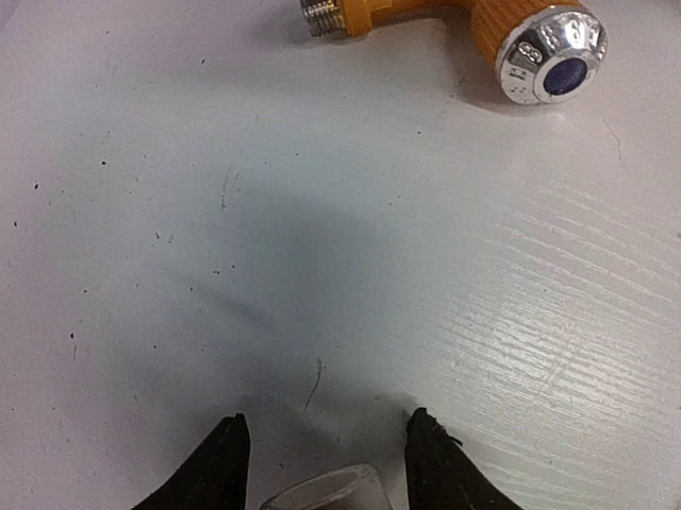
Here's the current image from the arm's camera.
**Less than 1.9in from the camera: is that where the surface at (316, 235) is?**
No

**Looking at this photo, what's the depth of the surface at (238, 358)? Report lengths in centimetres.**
Around 11.4cm

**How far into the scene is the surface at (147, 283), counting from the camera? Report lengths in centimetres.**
Around 12.9cm

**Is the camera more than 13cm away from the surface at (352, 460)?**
No

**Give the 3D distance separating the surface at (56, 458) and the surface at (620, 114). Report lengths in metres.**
Around 0.296m

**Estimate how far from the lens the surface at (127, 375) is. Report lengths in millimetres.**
Around 124mm

